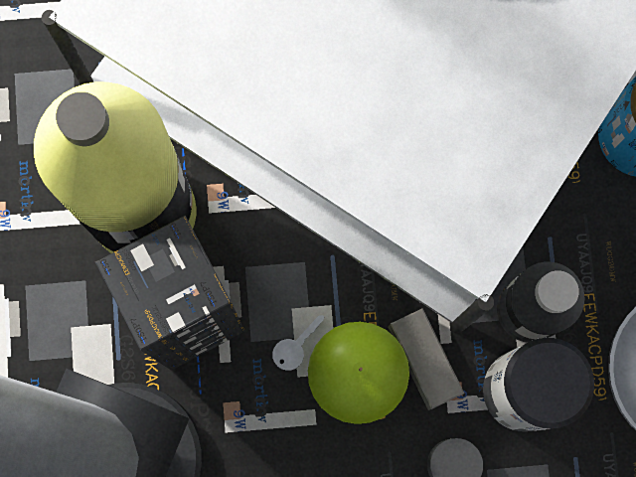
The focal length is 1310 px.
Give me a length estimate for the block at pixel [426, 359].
I make the block at pixel [426, 359] about 7.3 cm.

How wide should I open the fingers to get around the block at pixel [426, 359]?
Around 3.0 cm across.

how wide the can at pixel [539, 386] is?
6.5 cm or so.

